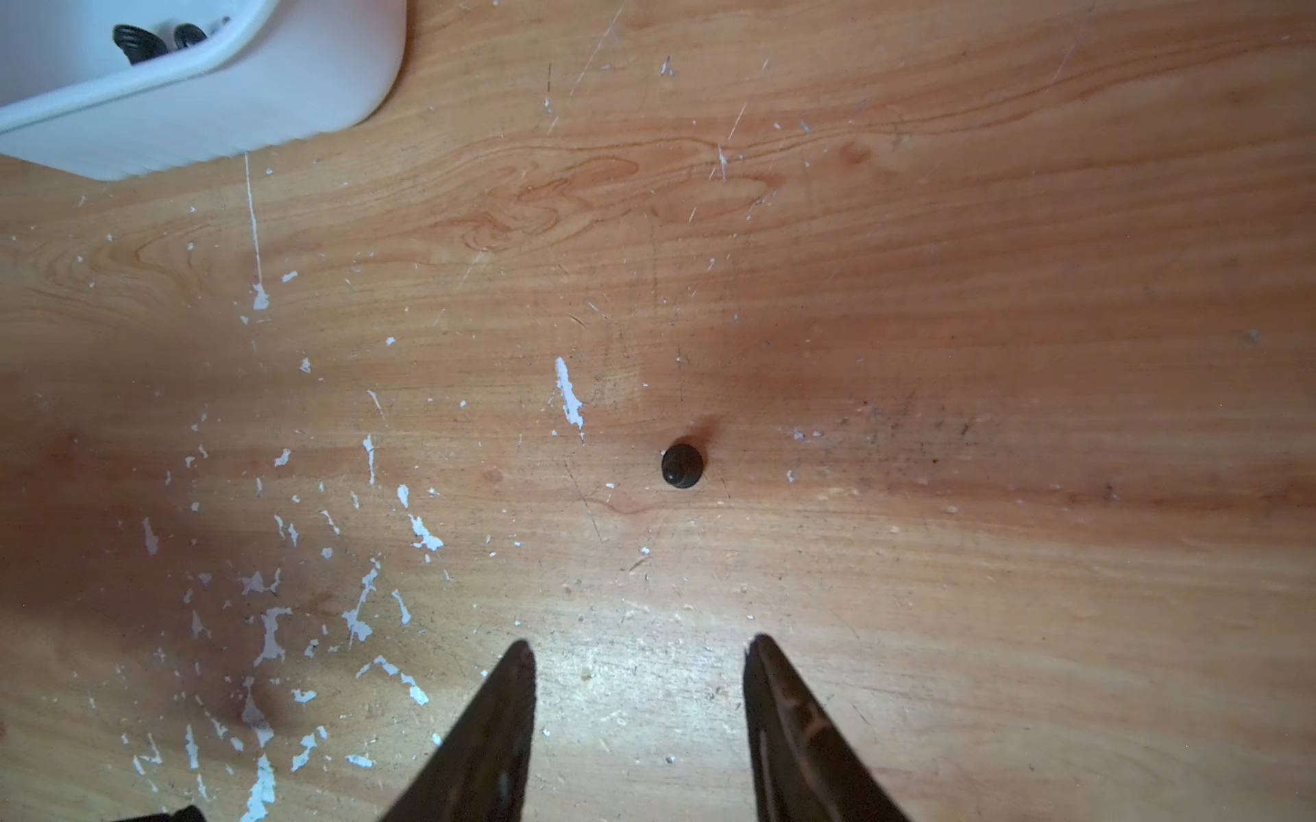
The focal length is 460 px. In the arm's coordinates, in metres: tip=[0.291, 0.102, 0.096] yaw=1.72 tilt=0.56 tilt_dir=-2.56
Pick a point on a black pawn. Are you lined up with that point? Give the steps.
Black pawn: pixel (683, 464)
Going straight down, the gripper lands at: (703, 552)
Error right in the image: about -0.005 m
Error up in the image: about 0.033 m
Image right, in the arm's axes = (cos(yaw), sin(yaw)) = (cos(1.72), sin(1.72)) = (-0.149, 0.989)
Image up, in the arm's axes = (-sin(yaw), cos(yaw)) = (-0.989, -0.149)
Move = error right * image right + error up * image up = -0.005 * (-0.149, 0.989) + 0.033 * (-0.989, -0.149) = (-0.032, -0.010) m
New position = tip + move = (0.291, 0.102) + (-0.032, -0.010) = (0.259, 0.092) m
Length of the move = sqrt((-0.032)^2 + (-0.010)^2) = 0.034 m
Lined up (within 0.02 m)? 0.034 >= 0.02, so no
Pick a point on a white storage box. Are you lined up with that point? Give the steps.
White storage box: pixel (290, 72)
Going straight down, the gripper lands at: (703, 552)
Error right in the image: about -0.151 m
Error up in the image: about 0.170 m
Image right, in the arm's axes = (cos(yaw), sin(yaw)) = (cos(1.72), sin(1.72)) = (-0.149, 0.989)
Image up, in the arm's axes = (-sin(yaw), cos(yaw)) = (-0.989, -0.149)
Move = error right * image right + error up * image up = -0.151 * (-0.149, 0.989) + 0.170 * (-0.989, -0.149) = (-0.146, -0.175) m
New position = tip + move = (0.291, 0.102) + (-0.146, -0.175) = (0.145, -0.073) m
Length of the move = sqrt((-0.146)^2 + (-0.175)^2) = 0.228 m
Lined up (within 0.02 m)? 0.228 >= 0.02, so no
